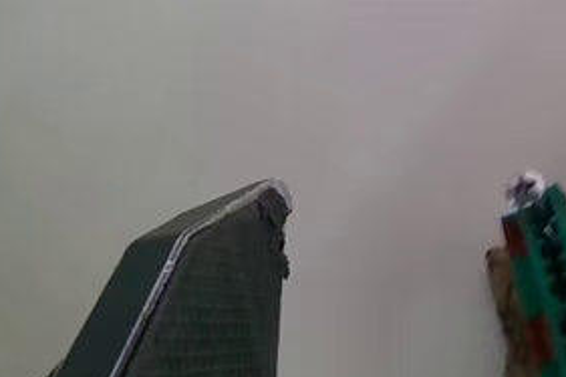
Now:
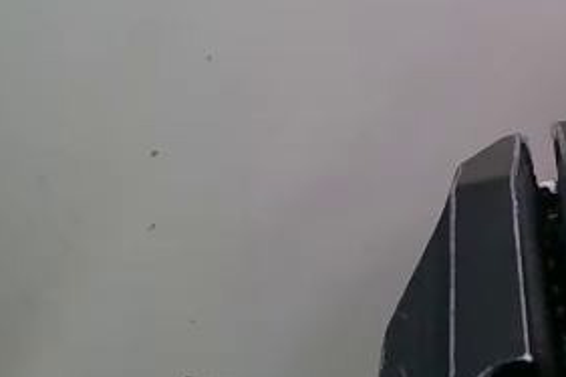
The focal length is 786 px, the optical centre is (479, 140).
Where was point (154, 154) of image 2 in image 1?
[196, 168]
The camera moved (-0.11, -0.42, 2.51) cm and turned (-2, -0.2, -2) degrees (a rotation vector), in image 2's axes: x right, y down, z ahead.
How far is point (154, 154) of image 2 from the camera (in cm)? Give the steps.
In image 1: (196, 168)
Lens distortion: small
With the camera's turn undone = (196, 168) rotated by (2, 0.2, 2) degrees = (199, 131)
Shift in x = 199 - 154 = 45 px
Pixels from centre = 199 - 479 = -280 px
Depth = (focal length × move right - pixels from centre × move ahead) / shift = (786 × (-0.11) - (-280) × 2.51) / 45 = (-86.46 - (-702.8)) / 45 = 616.34 / 45 = 13.7 cm
